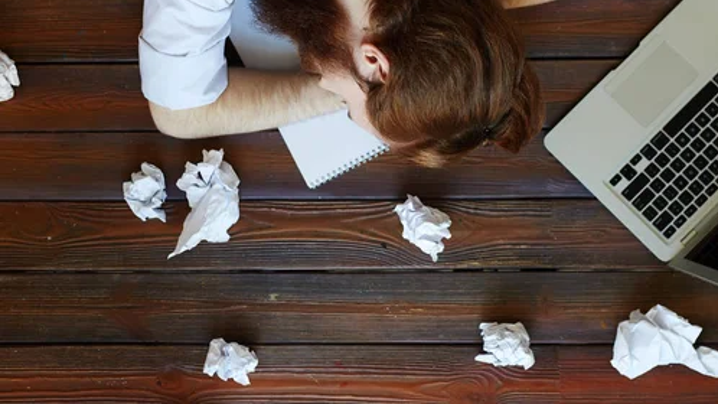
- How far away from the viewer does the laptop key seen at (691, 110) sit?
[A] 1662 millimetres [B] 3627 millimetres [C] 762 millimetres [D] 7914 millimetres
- A
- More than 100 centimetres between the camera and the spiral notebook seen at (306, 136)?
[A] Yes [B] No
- A
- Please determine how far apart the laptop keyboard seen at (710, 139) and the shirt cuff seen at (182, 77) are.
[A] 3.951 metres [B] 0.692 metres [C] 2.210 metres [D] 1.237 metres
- B
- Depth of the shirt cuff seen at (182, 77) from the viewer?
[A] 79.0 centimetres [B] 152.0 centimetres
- B
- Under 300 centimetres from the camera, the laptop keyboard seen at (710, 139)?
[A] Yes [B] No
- A
